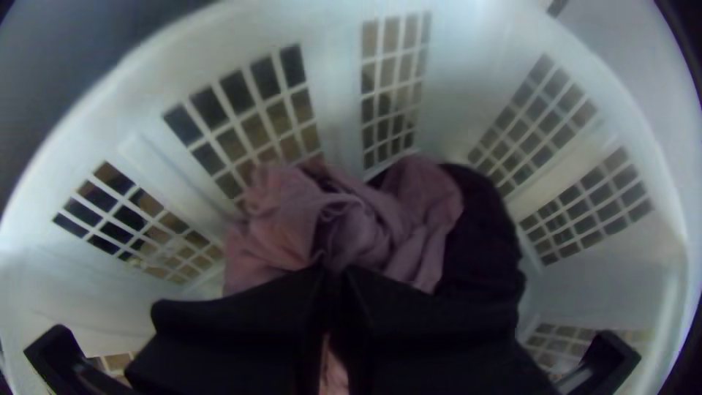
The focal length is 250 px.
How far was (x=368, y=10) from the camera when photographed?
0.15m

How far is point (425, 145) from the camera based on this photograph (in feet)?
1.12

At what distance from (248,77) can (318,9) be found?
6.6cm

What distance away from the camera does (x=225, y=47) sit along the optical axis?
0.12 metres

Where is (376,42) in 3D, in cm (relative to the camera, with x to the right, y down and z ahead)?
(3.5, -13.2, 17.5)

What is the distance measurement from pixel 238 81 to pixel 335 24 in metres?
0.08

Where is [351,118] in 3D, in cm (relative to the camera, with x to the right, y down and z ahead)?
(1.7, -8.1, 23.4)

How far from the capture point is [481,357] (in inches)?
1.35

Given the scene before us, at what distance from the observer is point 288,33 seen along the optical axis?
13.5 cm

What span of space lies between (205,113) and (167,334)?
0.483ft

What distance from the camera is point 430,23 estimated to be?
0.18m

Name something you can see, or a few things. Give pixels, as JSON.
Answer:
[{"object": "blackish-purple cloth", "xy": [483, 235]}]

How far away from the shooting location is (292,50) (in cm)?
14.8

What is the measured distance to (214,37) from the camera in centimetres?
11.0

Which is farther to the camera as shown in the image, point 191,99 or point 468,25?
point 468,25

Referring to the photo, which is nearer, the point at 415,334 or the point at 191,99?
the point at 415,334

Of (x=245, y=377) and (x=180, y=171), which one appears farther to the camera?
(x=180, y=171)

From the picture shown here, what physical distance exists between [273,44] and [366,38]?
77mm
